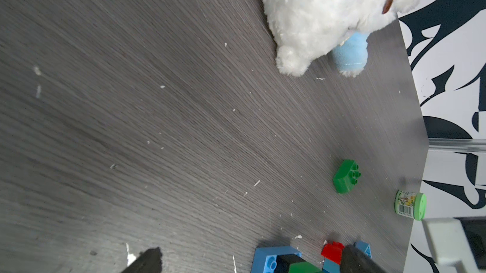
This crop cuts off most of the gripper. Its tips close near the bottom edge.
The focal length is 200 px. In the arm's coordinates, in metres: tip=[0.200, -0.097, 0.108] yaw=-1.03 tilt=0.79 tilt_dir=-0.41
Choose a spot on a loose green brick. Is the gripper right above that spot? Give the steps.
Loose green brick: at (345, 177)
Going straight down, the gripper lands at: (177, 207)
Error right in the image ≈ 0.259 m
Error up in the image ≈ -0.004 m
Image right, in the arm's axes = (cos(yaw), sin(yaw)) = (cos(-1.03), sin(-1.03)) = (0.515, -0.857)
Image up, in the arm's axes = (-sin(yaw), cos(yaw)) = (0.857, 0.515)
Move = error right × image right + error up × image up = 0.259 × (0.515, -0.857) + (-0.004) × (0.857, 0.515) = (0.130, -0.224) m
Target = tip + move = (0.200, -0.097) + (0.130, -0.224) = (0.330, -0.321) m
Distance to move = √(0.130² + (-0.224)²) = 0.259 m
Lined up (within 0.02 m)? 0.259 ≥ 0.02, so no
